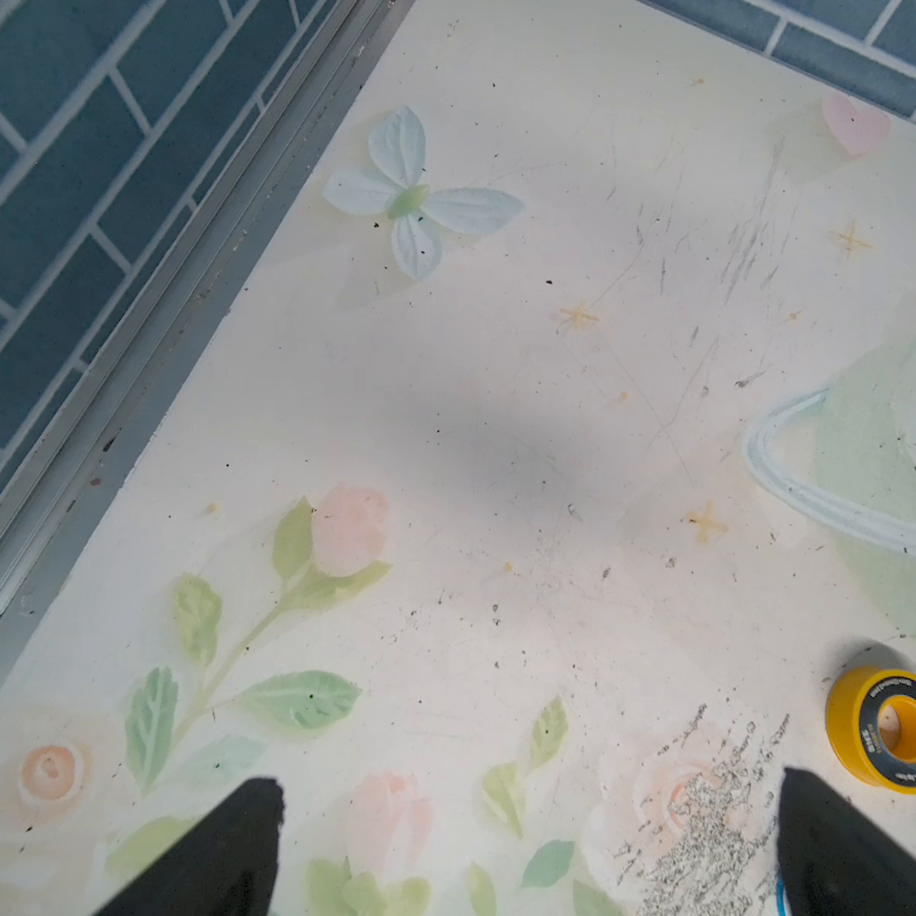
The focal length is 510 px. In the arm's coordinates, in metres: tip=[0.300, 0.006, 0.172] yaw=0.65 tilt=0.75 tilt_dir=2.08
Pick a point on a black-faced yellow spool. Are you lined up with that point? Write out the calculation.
Black-faced yellow spool: pixel (891, 727)
Where the gripper would land if it went straight down: (482, 694)
Gap right in the picture ~ 0.208 m
Gap up in the picture ~ -0.017 m
Picture right, in the arm's axes = (cos(yaw), sin(yaw)) = (cos(0.65), sin(0.65)) = (0.796, 0.605)
Picture up, in the arm's axes = (-sin(yaw), cos(yaw)) = (-0.605, 0.796)
Move = gap right * picture right + gap up * picture up = 0.208 * (0.796, 0.605) + (-0.017) * (-0.605, 0.796) = (0.176, 0.112) m
New position = tip + move = (0.300, 0.006) + (0.176, 0.112) = (0.476, 0.118) m
Length of the move = sqrt(0.176**2 + 0.112**2) = 0.209 m
Lined up (within 0.02 m)? 0.209 >= 0.02, so no
